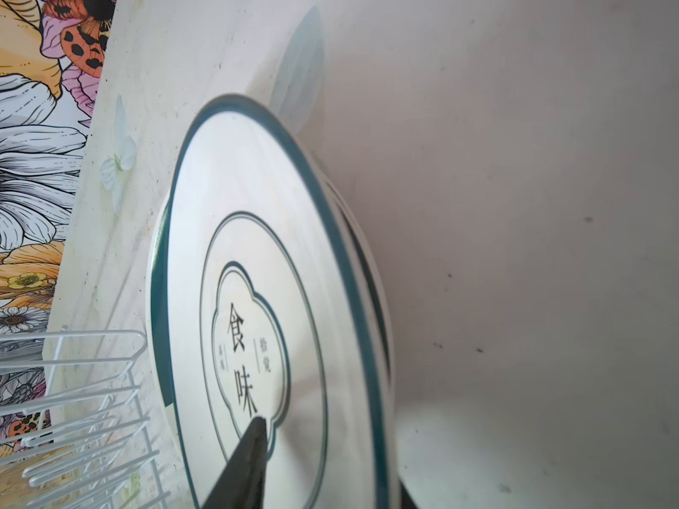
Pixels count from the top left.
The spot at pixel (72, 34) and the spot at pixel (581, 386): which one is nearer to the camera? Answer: spot at pixel (581, 386)
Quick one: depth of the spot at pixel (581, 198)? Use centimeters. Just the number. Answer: 8.2
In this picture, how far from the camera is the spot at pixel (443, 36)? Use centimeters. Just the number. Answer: 10.1
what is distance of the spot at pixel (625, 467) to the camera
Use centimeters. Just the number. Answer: 7.7
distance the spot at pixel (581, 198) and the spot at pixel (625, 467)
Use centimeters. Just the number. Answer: 6.3
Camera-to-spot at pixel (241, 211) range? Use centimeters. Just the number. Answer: 11.4
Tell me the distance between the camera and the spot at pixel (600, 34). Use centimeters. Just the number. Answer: 8.1
